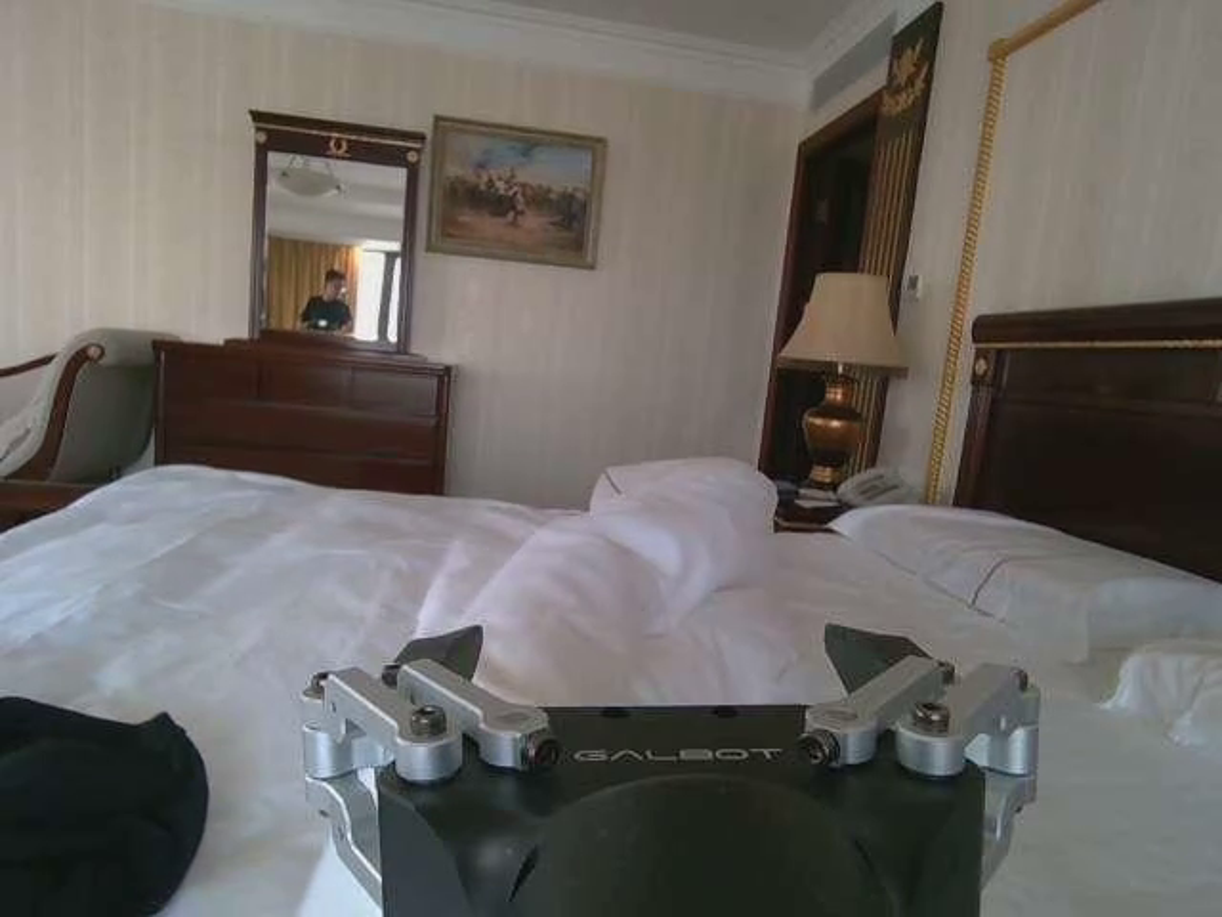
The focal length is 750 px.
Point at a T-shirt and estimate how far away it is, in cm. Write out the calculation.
Pixel: (325, 314)
Edge pixels: (302, 313), (350, 313)
Size in the image = 350 - 302 = 48 px
True size ~ 21.2 cm
Distance from the camera = focal length * true size / size in the image = 750 * 21.2 / 48 = 331.2 cm
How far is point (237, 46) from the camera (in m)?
3.229
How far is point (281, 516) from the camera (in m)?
1.355
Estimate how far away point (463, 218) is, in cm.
347.4
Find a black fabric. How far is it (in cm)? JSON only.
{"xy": [104, 801], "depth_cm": 46.9}
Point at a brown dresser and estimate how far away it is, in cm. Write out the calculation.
Pixel: (319, 415)
Edge pixels: (156, 401), (447, 426)
Size in the image = sqrt((447 - 156)**2 + (426 - 401)**2) = 292 px
True size ~ 113.7 cm
Distance from the camera = focal length * true size / size in the image = 750 * 113.7 / 292 = 292.0 cm
